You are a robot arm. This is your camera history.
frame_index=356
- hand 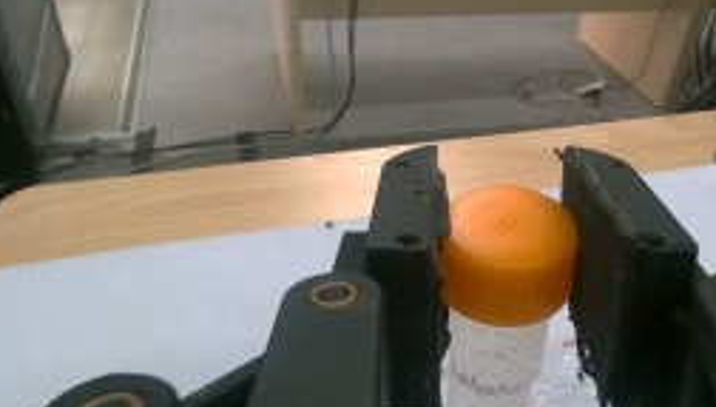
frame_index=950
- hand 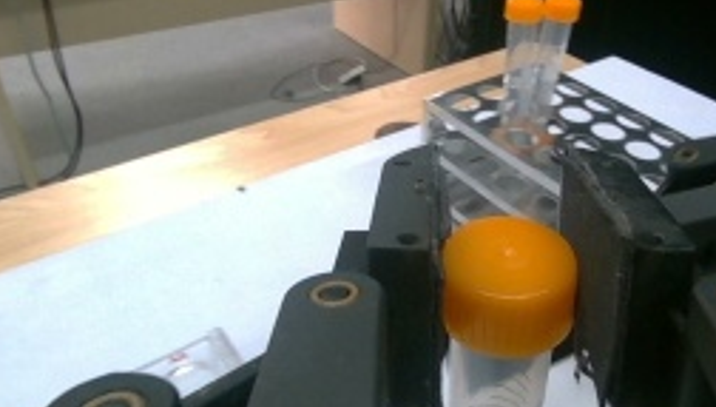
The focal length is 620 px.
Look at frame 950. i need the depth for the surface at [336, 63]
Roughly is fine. Depth: 218 centimeters.
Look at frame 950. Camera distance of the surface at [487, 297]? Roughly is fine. About 9 centimeters from the camera.
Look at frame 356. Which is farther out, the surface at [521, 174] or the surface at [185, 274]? That's the surface at [521, 174].
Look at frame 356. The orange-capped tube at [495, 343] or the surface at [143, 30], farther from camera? I'd go with the surface at [143, 30].
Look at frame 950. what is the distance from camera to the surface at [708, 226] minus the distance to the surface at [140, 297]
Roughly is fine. -22 centimeters, approximately.
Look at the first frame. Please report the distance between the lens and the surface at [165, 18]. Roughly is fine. That's 238 centimeters.
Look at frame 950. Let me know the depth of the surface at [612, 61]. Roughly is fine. I'd say 58 centimeters.
